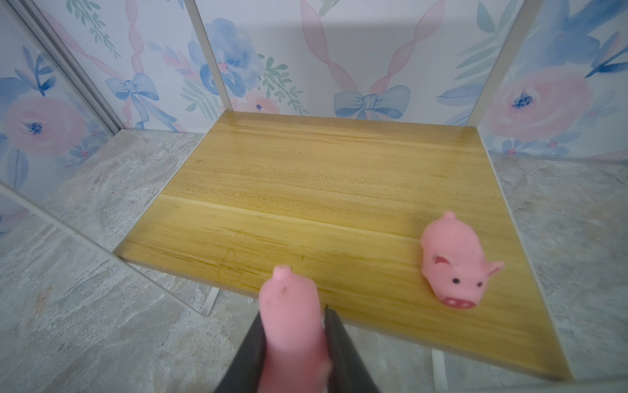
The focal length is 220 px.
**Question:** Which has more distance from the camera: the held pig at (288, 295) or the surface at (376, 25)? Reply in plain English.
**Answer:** Between the surface at (376, 25) and the held pig at (288, 295), the one lying at greater depth is the surface at (376, 25).

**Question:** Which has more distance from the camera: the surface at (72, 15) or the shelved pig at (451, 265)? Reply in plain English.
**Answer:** Between the shelved pig at (451, 265) and the surface at (72, 15), the one lying at greater depth is the surface at (72, 15).

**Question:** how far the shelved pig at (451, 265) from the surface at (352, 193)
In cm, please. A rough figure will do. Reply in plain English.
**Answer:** From the shelved pig at (451, 265) to the surface at (352, 193) it is 9 centimetres.

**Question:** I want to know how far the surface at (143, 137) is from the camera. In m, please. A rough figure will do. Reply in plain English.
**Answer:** The surface at (143, 137) sits 0.58 metres from the camera.

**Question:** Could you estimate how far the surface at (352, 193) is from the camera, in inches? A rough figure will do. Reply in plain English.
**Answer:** Relative to the camera, the surface at (352, 193) sits at a depth of 7 inches.

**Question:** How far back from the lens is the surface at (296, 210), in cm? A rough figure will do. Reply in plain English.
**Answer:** The surface at (296, 210) appears at a camera distance of 18 centimetres.

